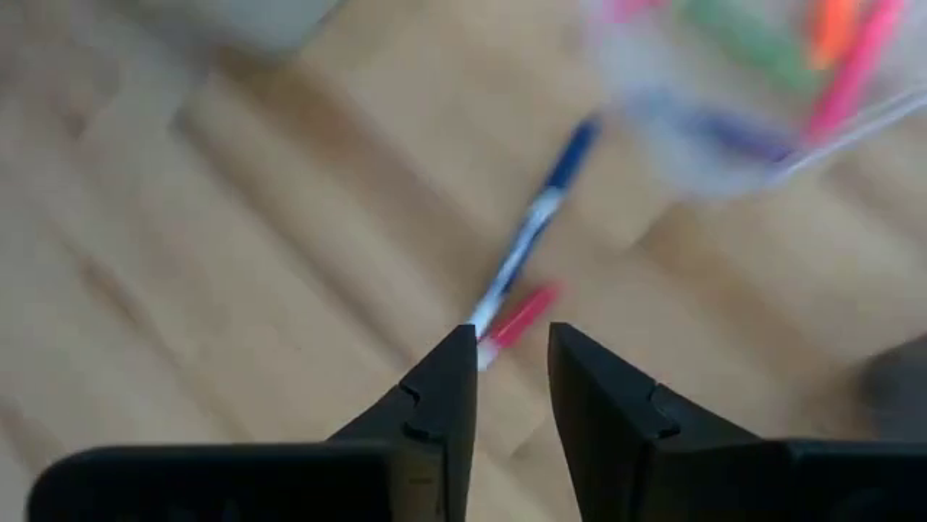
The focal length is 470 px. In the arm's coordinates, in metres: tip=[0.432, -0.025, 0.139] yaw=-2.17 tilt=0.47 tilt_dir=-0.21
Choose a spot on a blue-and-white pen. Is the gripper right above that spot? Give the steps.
Blue-and-white pen: pixel (532, 232)
Spot straight below the gripper: (541, 316)
Gap right in the image ≈ -0.004 m
Gap up in the image ≈ 0.043 m
Image right, in the arm's axes = (cos(yaw), sin(yaw)) = (cos(-2.17), sin(-2.17)) = (-0.564, -0.826)
Image up, in the arm's axes = (-sin(yaw), cos(yaw)) = (0.826, -0.564)
Move = gap right × image right + gap up × image up = -0.004 × (-0.564, -0.826) + 0.043 × (0.826, -0.564) = (0.038, -0.021) m
Target = tip + move = (0.432, -0.025) + (0.038, -0.021) = (0.470, -0.046) m
Length of the move = √(0.038² + (-0.021)²) = 0.043 m
Lined up (within 0.02 m)? 0.043 ≥ 0.02, so no
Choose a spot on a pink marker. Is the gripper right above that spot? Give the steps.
Pink marker: pixel (517, 319)
Spot straight below the gripper: (541, 316)
Gap right in the image ≈ -0.011 m
Gap up in the image ≈ -0.002 m
Image right, in the arm's axes = (cos(yaw), sin(yaw)) = (cos(-2.17), sin(-2.17)) = (-0.564, -0.826)
Image up, in the arm's axes = (-sin(yaw), cos(yaw)) = (0.826, -0.564)
Move = gap right × image right + gap up × image up = -0.011 × (-0.564, -0.826) + (-0.002) × (0.826, -0.564) = (0.005, 0.010) m
Target = tip + move = (0.432, -0.025) + (0.005, 0.010) = (0.437, -0.015) m
Length of the move = √(0.005² + 0.010²) = 0.011 m
Lined up (within 0.02 m)? 0.011 < 0.02, so yes
